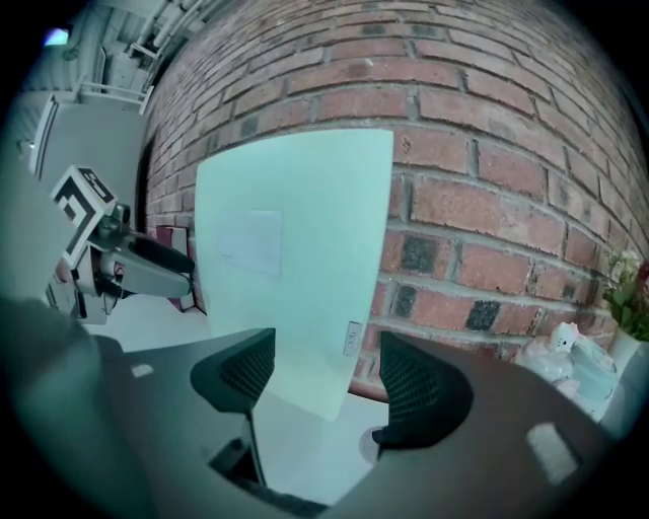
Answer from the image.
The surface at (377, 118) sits 13.1 centimetres from the camera.
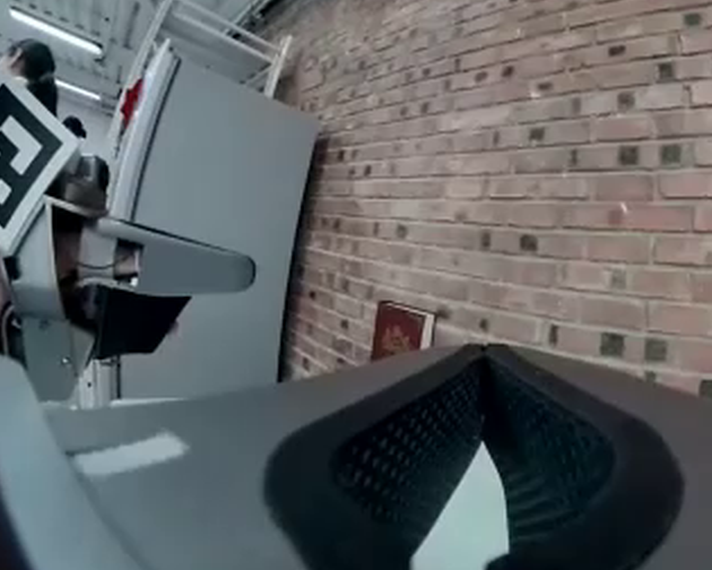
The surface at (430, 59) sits 82.4 centimetres from the camera.
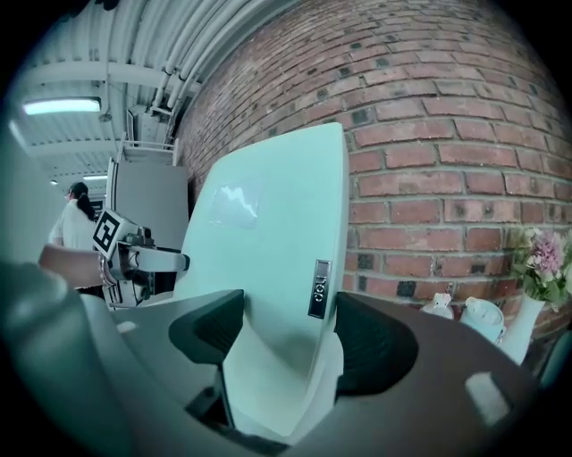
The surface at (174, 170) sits 72.5 centimetres from the camera.
